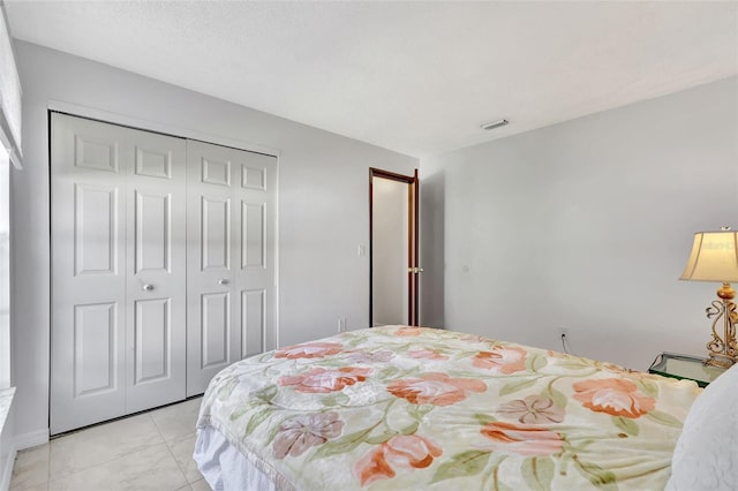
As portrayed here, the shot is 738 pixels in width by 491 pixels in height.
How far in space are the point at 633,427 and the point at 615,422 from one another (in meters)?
0.05

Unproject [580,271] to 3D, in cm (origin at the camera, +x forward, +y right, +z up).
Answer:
(310, 196, -24)

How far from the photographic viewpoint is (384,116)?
3.15 metres

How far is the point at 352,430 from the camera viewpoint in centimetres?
102

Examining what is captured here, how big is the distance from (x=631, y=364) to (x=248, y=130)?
12.5ft

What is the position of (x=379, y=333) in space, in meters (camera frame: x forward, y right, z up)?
(2.18, 0.07, -0.57)

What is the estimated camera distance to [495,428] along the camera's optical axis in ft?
3.35

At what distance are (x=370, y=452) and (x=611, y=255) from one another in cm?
296

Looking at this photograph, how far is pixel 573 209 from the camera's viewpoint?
10.3 feet

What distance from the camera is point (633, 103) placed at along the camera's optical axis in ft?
9.20

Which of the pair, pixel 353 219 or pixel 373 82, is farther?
pixel 353 219

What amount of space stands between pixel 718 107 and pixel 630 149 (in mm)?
553

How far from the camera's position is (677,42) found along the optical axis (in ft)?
6.64

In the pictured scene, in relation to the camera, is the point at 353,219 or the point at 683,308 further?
the point at 353,219

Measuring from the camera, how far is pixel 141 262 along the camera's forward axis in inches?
94.9

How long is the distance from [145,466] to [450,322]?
3231mm

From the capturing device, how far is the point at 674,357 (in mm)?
2201

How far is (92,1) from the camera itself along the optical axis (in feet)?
5.62

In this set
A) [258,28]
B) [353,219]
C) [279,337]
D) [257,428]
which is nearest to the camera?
[257,428]

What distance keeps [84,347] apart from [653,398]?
3.06 meters

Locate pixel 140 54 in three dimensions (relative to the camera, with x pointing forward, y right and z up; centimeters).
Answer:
(216, -148, 124)

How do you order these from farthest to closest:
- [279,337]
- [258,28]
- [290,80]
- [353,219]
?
[353,219] → [279,337] → [290,80] → [258,28]
